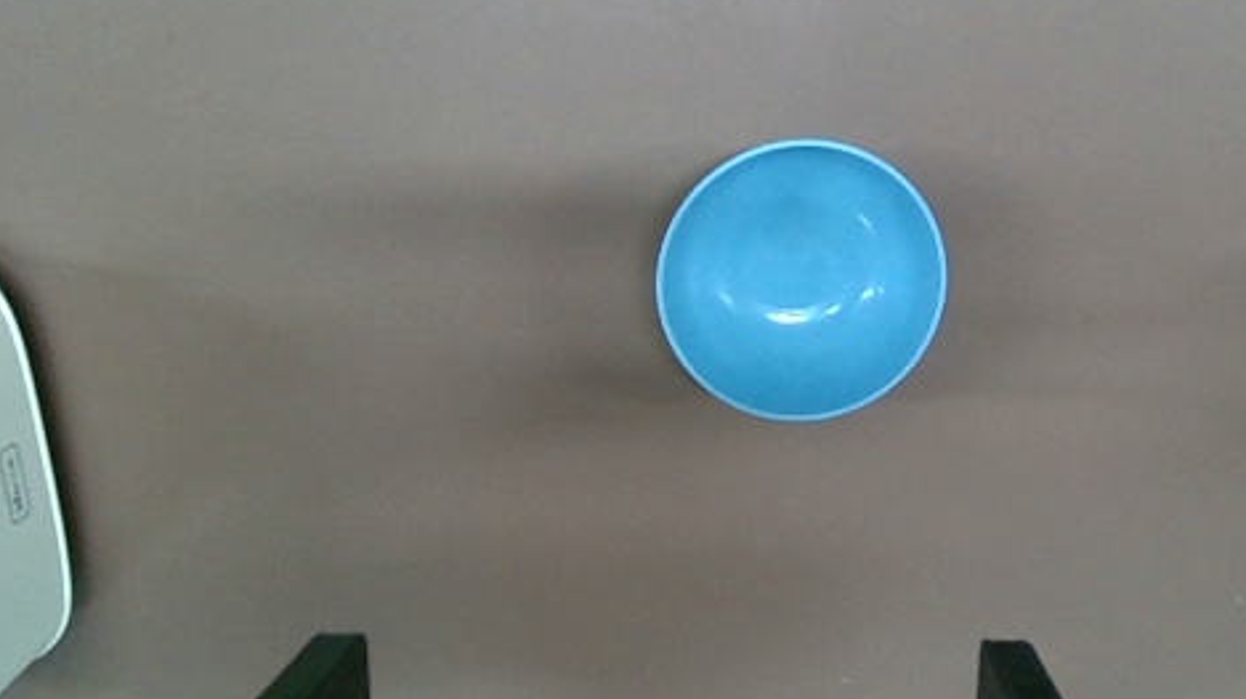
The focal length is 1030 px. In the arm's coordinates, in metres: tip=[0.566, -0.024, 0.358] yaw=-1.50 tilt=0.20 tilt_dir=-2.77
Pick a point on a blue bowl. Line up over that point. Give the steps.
Blue bowl: at (801, 283)
Spot straight below the gripper: (678, 209)
Offset right in the image: about 0.060 m
Offset up in the image: about -0.045 m
Image right, in the arm's axes = (cos(yaw), sin(yaw)) = (cos(-1.50), sin(-1.50)) = (0.071, -0.997)
Image up, in the arm's axes = (-sin(yaw), cos(yaw)) = (0.997, 0.071)
Move = offset right * image right + offset up * image up = 0.060 * (0.071, -0.997) + (-0.045) * (0.997, 0.071) = (-0.041, -0.063) m
Target = tip + move = (0.566, -0.024) + (-0.041, -0.063) = (0.525, -0.087) m
Length of the move = sqrt((-0.041)^2 + (-0.063)^2) = 0.075 m
Lined up before moving (within 0.02 m)? 0.075 >= 0.02, so no
